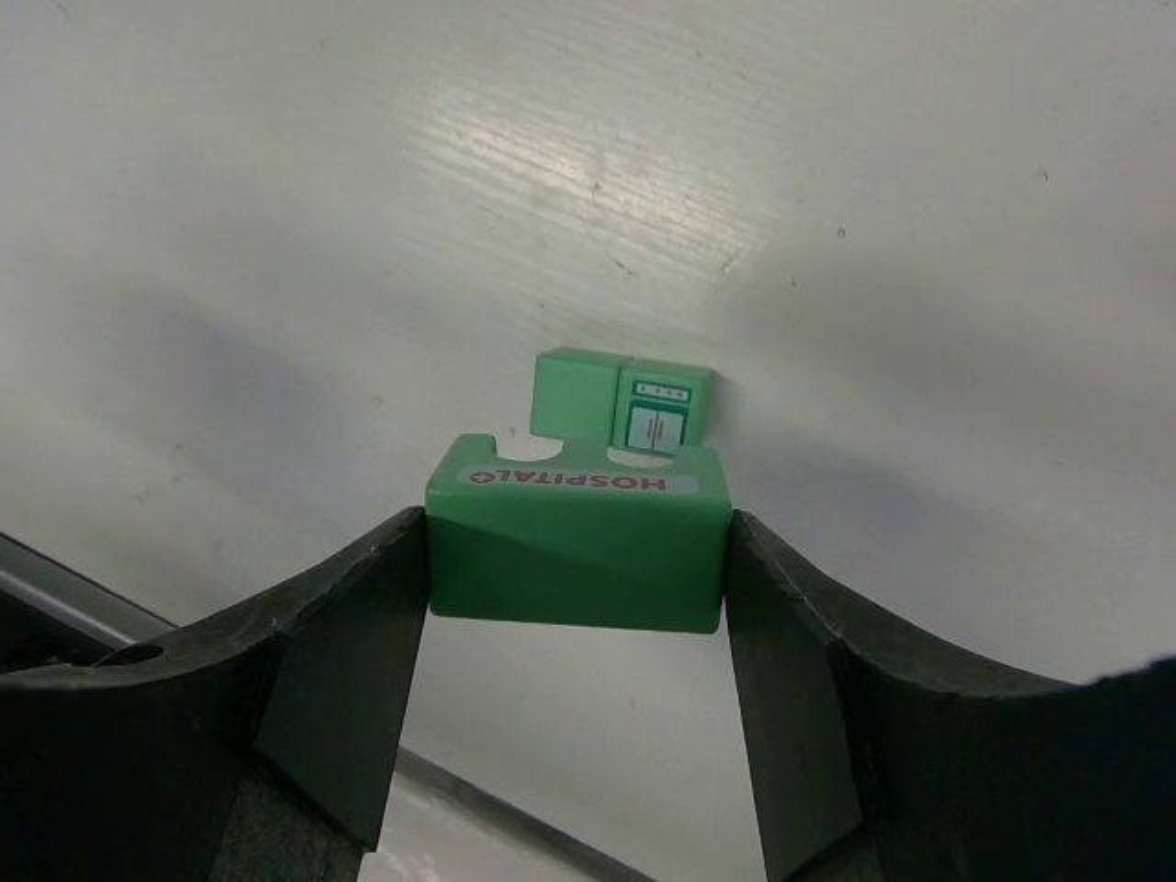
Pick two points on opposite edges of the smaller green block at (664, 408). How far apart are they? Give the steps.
Real size ≈ 3.0 cm
Opposite edges: (618, 403), (707, 414)
Size in the image = sqrt((707 - 618)^2 + (414 - 403)^2) = 90 px
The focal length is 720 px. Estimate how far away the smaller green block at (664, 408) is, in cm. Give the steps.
Distance from the camera = focal length * real size / size in the image = 720 * 3.0 / 90 = 24.0 cm
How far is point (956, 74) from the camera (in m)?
0.232
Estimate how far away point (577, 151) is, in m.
0.261
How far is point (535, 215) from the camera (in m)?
0.269
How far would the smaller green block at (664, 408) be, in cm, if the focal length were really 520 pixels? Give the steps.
Distance from the camera = focal length * real size / size in the image = 520 * 3.0 / 90 = 17.3 cm
